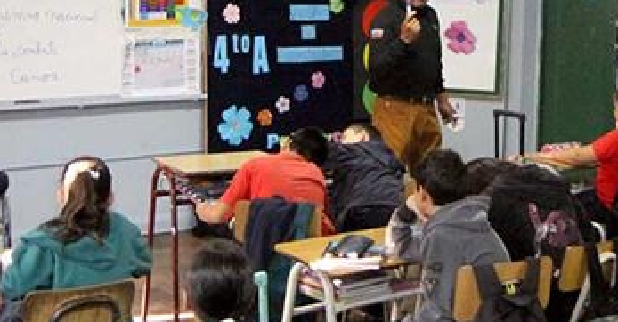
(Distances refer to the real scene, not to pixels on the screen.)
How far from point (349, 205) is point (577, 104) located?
321 cm

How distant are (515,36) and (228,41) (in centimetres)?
194

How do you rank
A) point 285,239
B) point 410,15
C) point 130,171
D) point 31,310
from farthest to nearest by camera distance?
point 130,171, point 410,15, point 285,239, point 31,310

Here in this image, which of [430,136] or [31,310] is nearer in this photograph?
[31,310]

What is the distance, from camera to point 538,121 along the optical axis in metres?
8.72

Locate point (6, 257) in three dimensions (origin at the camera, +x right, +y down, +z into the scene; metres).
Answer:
(-1.03, 0.33, 4.54)

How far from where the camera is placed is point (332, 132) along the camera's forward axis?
8424 mm

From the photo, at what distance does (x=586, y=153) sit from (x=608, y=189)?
0.22 m

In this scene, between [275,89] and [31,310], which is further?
[275,89]

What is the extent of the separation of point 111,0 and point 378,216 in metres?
2.63

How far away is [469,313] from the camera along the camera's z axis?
399 centimetres

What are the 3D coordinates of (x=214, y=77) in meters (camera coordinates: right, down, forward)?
(-0.57, -0.51, 7.98)

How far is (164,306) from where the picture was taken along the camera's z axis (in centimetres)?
652

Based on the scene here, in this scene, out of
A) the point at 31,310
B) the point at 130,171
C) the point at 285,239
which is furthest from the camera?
the point at 130,171

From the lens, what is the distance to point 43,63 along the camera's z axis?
7376 mm

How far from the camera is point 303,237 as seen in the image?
204 inches

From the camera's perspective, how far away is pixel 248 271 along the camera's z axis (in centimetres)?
325

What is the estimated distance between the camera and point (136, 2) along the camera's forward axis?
760 cm

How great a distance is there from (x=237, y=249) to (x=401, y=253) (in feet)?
4.23

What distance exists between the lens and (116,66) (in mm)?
7642

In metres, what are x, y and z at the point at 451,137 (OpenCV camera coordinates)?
(0.97, -0.16, 8.92)

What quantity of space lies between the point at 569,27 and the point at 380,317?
306 cm

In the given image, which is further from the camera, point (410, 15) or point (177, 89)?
point (177, 89)
